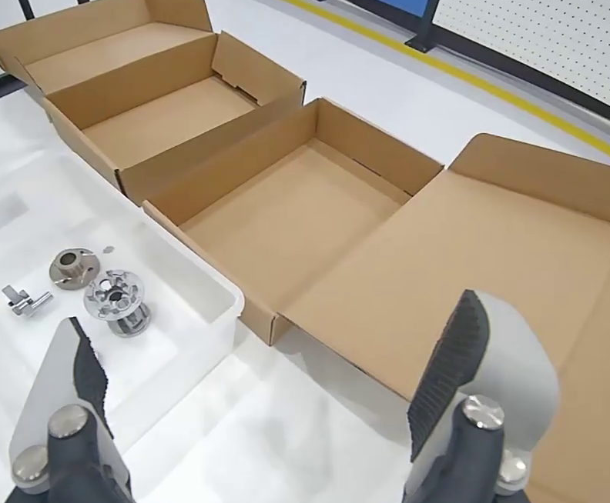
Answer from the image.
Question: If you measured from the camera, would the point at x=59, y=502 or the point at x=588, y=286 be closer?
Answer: point at x=59, y=502

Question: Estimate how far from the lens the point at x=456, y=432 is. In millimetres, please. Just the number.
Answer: 74

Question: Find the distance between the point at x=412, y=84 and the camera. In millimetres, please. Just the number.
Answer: 1574

